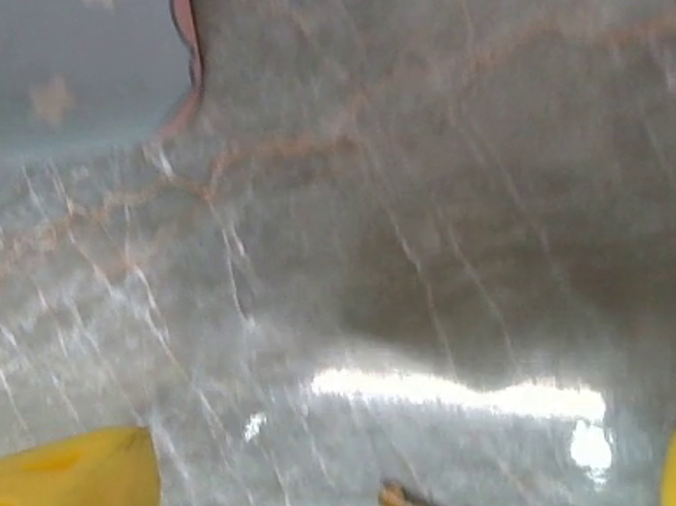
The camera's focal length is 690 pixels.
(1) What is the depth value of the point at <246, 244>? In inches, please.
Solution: It's 4.6 inches away.
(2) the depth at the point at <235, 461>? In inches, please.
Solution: I'd estimate 5.2 inches.
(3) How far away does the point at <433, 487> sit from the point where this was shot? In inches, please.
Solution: It's about 4.4 inches away.
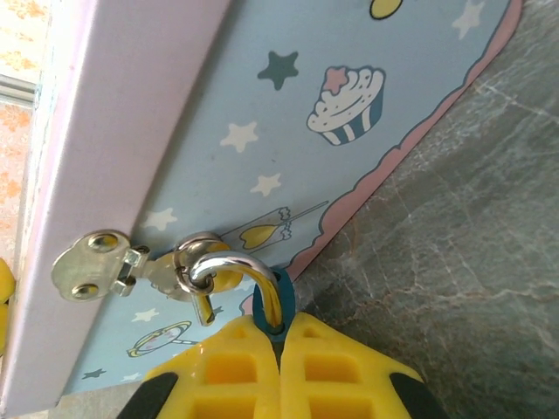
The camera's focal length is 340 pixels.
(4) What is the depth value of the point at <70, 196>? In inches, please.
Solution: It's 2.4 inches away.
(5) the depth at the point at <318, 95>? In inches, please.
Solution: I'd estimate 2.6 inches.
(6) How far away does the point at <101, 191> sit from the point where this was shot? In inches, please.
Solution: It's about 2.5 inches away.
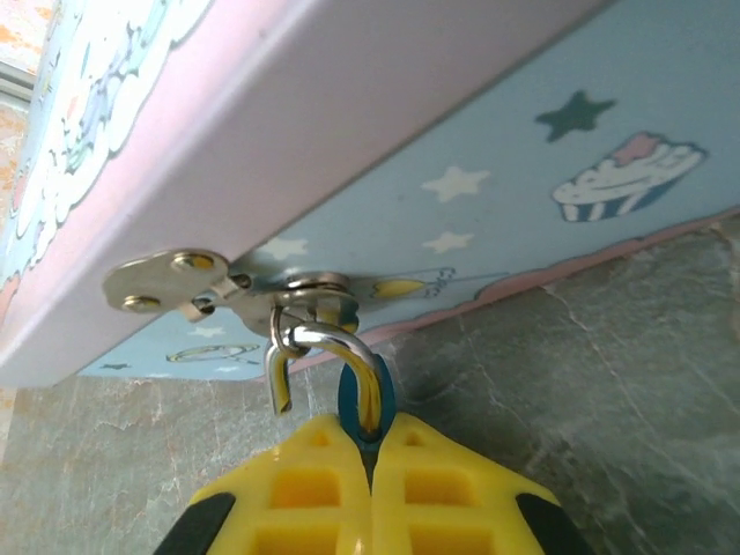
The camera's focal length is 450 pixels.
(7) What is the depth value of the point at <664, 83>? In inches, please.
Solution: It's 1.7 inches away.
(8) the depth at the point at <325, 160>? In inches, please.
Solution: I'd estimate 1.9 inches.
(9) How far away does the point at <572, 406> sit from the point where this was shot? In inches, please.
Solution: It's about 3.2 inches away.
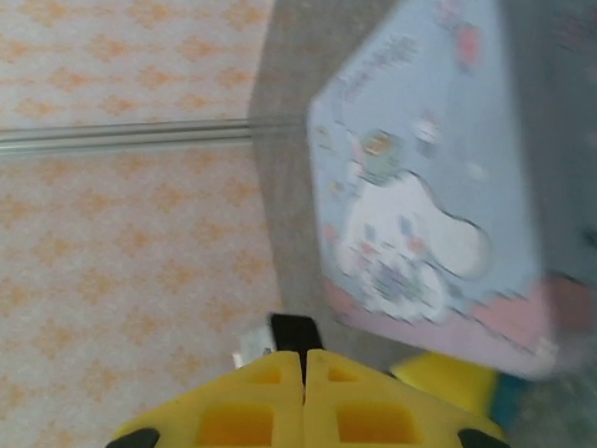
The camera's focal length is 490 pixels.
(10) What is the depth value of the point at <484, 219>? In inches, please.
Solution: It's 5.7 inches away.
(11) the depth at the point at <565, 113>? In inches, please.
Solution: I'd estimate 5.2 inches.
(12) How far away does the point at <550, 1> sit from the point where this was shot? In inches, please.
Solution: It's about 5.4 inches away.
